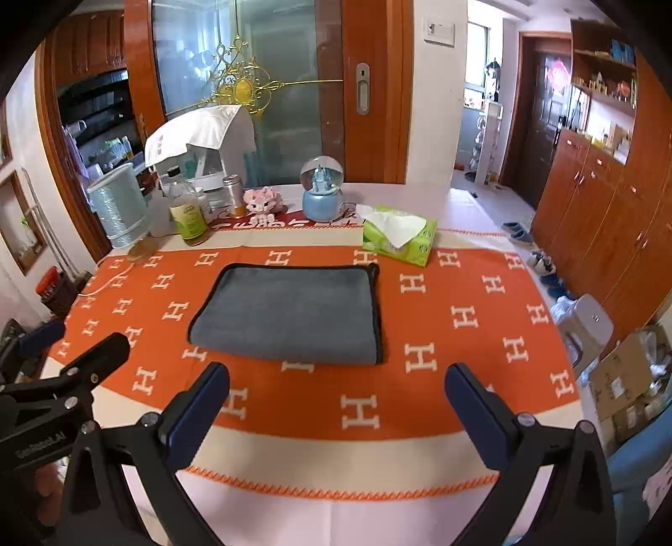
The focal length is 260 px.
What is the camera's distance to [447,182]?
2.474 feet

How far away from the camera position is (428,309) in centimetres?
41.6

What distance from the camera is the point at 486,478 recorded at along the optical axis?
0.723 feet

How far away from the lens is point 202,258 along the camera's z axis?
1.740 ft

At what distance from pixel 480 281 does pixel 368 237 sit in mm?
244

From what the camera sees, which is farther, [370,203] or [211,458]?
[370,203]

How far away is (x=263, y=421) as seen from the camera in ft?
0.974

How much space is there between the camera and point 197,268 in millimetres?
510

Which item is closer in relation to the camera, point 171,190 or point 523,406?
point 523,406

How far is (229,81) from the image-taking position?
546 mm

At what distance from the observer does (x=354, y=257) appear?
512 mm

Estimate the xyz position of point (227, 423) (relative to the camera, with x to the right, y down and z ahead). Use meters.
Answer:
(-0.147, 0.182, 0.291)

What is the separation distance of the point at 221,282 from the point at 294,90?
605 millimetres

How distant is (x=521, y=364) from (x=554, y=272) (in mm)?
1779

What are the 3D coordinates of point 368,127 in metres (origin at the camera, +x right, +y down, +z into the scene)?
(0.096, -0.482, 0.654)

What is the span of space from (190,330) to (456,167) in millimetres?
3492

